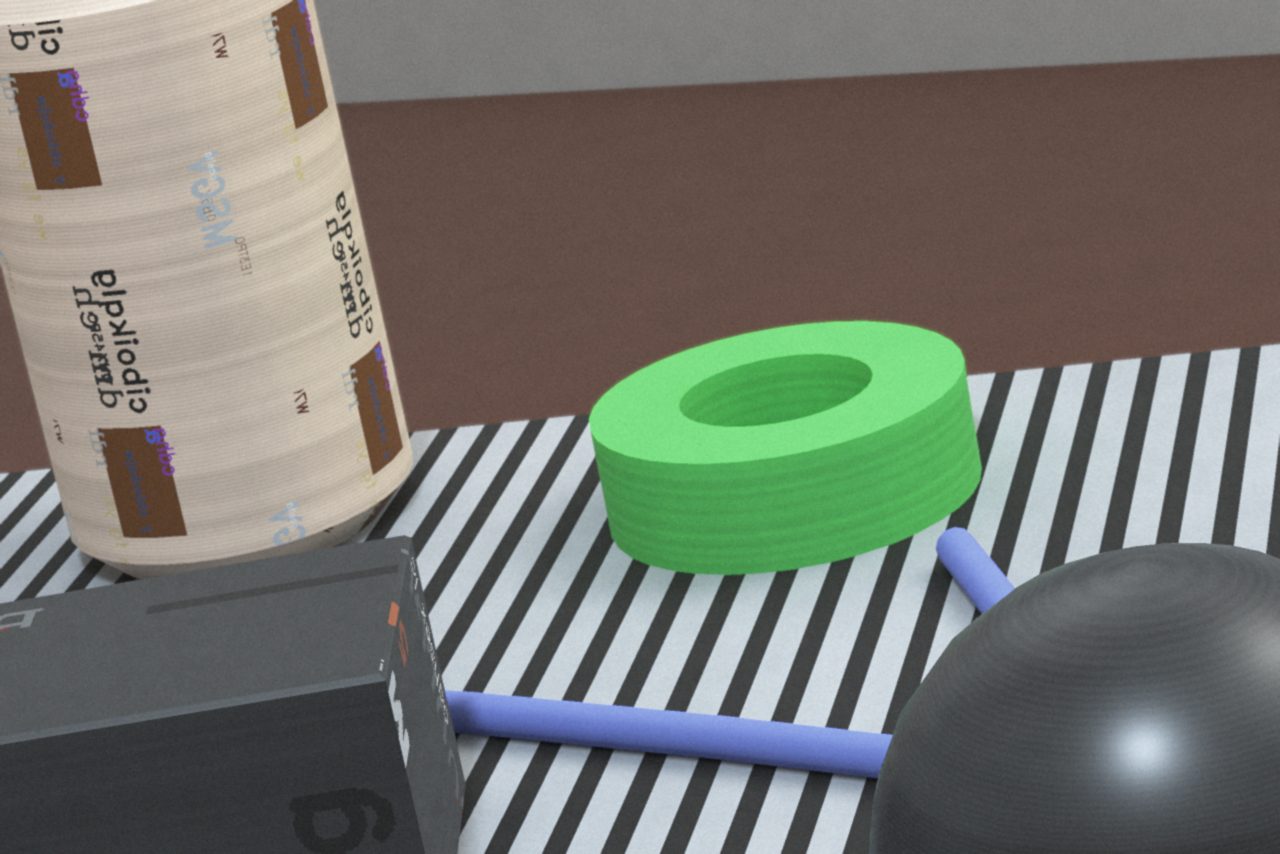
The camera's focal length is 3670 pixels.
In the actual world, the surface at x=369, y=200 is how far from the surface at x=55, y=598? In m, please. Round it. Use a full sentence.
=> The surface at x=369, y=200 and the surface at x=55, y=598 sit about 3.09 meters from each other.
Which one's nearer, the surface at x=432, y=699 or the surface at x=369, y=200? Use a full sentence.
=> In the depth comparison of the surface at x=432, y=699 and the surface at x=369, y=200, the closer one is the surface at x=432, y=699.
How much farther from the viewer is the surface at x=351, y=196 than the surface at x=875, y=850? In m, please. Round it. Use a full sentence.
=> The camera's distance to the surface at x=351, y=196 is greater than its distance to the surface at x=875, y=850 by 0.23 meters.
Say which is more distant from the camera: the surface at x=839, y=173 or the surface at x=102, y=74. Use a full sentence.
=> Of the surface at x=839, y=173 and the surface at x=102, y=74, the camera is farther from the surface at x=839, y=173.
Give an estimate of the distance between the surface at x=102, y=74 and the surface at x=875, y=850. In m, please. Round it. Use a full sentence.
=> The estimated distance from the surface at x=875, y=850 to the surface at x=102, y=74 is 0.24 meters.
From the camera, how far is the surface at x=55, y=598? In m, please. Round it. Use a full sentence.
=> From the viewpoint of this photo, the surface at x=55, y=598 is 0.51 meters away.
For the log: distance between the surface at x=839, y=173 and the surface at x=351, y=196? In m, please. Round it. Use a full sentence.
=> Between the surface at x=839, y=173 and the surface at x=351, y=196, the distance is 2.78 meters.
